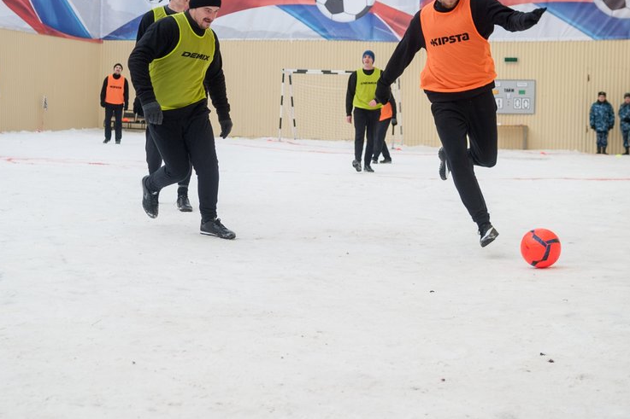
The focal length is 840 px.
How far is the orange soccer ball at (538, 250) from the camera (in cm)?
487.9
